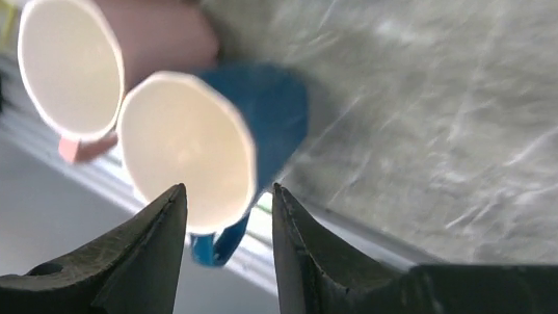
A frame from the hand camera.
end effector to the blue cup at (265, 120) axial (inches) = 2.2
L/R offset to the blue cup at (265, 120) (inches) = 0.6 right
